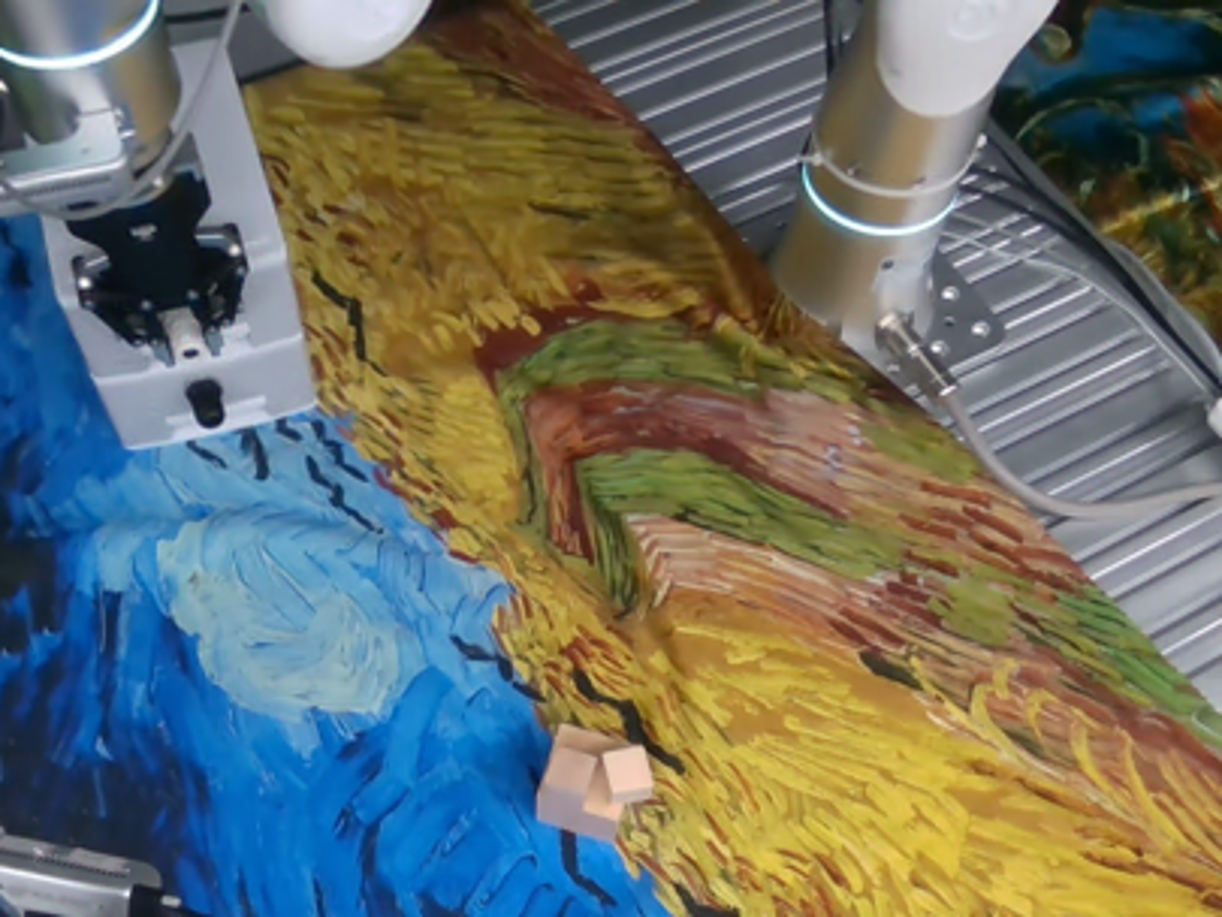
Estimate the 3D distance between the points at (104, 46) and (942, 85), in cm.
56.0
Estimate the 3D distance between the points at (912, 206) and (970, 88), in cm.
11.6
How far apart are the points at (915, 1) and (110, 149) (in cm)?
51.4
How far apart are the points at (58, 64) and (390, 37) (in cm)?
18.4
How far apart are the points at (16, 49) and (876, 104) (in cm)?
58.3
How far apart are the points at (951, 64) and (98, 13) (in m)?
0.558
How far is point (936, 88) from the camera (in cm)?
96.5
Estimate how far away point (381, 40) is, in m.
0.716
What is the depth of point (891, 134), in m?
1.009
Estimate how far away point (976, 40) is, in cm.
92.6
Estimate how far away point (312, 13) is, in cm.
67.8
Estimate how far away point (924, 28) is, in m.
0.914
